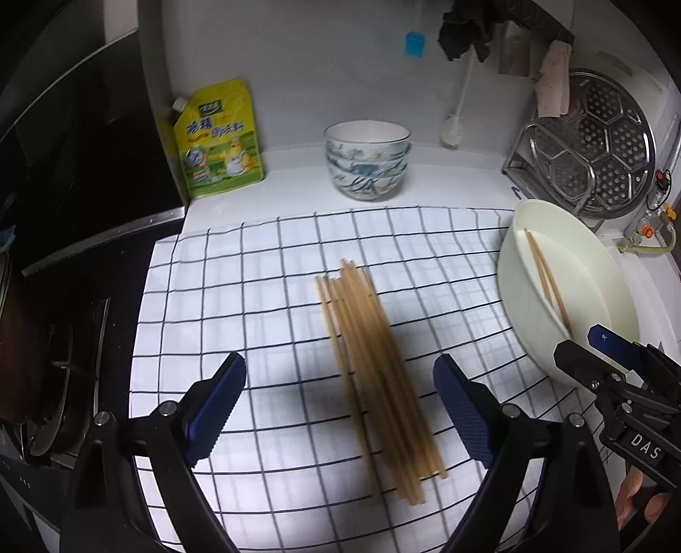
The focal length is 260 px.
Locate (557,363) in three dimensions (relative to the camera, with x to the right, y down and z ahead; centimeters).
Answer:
(13.2, 4.8, 11.2)

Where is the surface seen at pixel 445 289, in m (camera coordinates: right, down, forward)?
(0.123, 0.005, 0.286)

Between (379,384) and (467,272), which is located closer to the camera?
(379,384)

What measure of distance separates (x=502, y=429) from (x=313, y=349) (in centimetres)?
19.3

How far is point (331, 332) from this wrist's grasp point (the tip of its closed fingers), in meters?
0.12

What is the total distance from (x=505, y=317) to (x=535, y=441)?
26.3cm

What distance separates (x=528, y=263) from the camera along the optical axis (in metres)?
0.29

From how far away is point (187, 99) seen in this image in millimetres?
260

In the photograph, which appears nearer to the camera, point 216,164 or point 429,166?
point 216,164

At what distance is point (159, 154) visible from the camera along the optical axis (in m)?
0.25

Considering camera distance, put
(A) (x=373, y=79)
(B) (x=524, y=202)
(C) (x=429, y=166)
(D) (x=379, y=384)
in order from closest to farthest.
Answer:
1. (D) (x=379, y=384)
2. (B) (x=524, y=202)
3. (A) (x=373, y=79)
4. (C) (x=429, y=166)

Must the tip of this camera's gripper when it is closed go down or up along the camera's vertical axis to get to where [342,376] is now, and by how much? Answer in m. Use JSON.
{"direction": "down", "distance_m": 0.048}

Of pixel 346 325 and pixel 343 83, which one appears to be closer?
pixel 346 325

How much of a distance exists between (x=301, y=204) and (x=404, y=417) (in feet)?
0.98

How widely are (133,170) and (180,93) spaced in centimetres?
13.2

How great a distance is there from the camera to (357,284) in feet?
0.91

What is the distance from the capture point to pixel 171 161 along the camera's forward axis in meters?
0.28

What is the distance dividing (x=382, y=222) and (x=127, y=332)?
0.35 m

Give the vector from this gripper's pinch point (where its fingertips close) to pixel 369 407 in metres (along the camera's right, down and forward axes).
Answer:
(0.026, 0.073, 0.080)

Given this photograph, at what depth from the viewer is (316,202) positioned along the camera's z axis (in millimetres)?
361

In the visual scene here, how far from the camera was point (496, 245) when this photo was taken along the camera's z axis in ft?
1.11

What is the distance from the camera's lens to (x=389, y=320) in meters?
0.26

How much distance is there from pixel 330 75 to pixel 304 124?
93mm

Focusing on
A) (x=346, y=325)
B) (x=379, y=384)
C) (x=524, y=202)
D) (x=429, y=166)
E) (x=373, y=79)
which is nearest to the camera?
(x=379, y=384)

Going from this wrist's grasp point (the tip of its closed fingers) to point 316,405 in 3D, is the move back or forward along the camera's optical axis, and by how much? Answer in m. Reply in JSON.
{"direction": "forward", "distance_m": 0.078}

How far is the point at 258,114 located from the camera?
0.32 metres

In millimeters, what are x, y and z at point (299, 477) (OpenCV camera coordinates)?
(-33, 158, 170)
